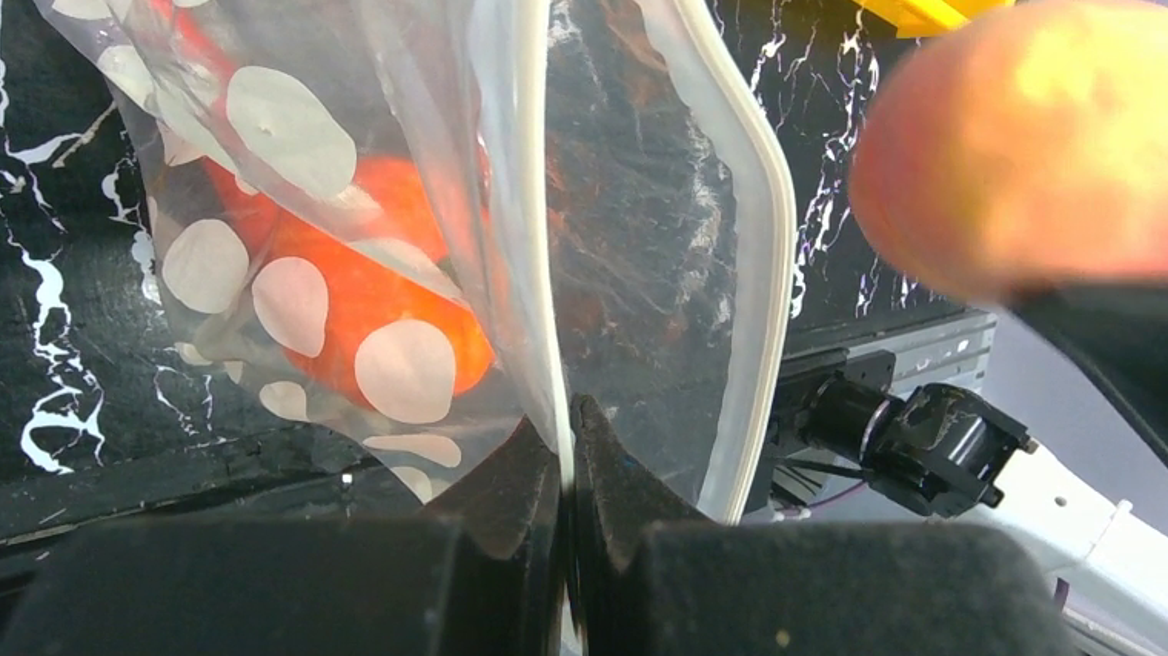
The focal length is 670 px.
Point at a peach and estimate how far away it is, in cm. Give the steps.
Position in the image: (1044, 174)
Endpoints: (1030, 2), (1062, 281)
Apparent size = √((1062 - 1030)² + (281 - 2)²) = 281 px
Actual size ≈ 6.0 cm
Depth = focal length × actual size / apparent size = 670 × 6.0 / 281 = 14.3 cm
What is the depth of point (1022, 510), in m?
0.418
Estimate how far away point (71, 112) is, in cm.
23.9
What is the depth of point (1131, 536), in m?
0.403
